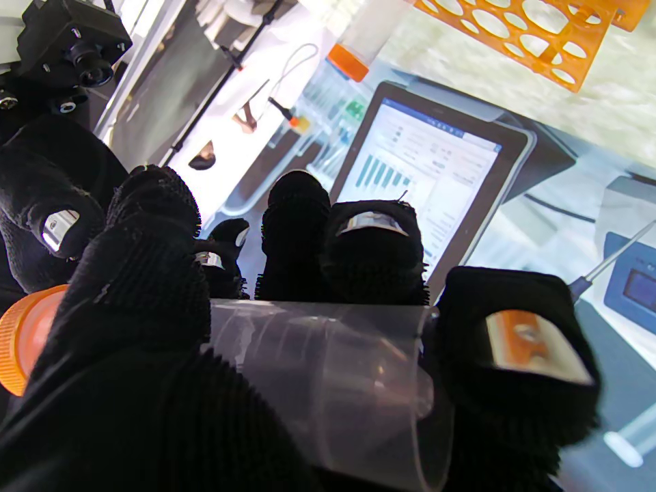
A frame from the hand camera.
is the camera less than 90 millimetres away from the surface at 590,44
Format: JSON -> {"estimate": false}
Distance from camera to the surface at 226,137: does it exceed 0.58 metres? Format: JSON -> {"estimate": true}
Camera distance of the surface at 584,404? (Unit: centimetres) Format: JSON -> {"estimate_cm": 6.0}
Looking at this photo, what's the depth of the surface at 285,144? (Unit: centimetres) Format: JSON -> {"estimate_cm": 106.9}
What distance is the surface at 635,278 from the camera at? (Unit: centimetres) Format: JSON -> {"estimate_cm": 53.6}
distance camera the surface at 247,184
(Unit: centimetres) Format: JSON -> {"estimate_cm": 108.7}
